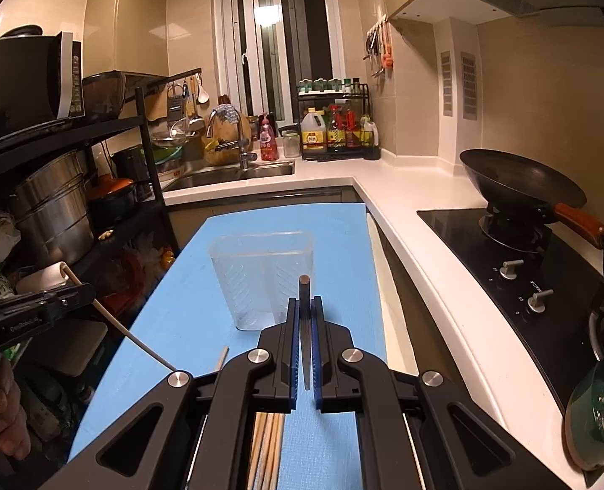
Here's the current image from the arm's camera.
Can you tell how far the point at (341, 336) is from the camera, in metres?

0.092 m

What's the depth to the point at (358, 38), in metres?

1.124 m

Is the point at (213, 200) more in the foreground than the point at (255, 241)? True or false?

False

I want to know how far the point at (440, 247) is from the camera. Answer in metres.

0.477 m

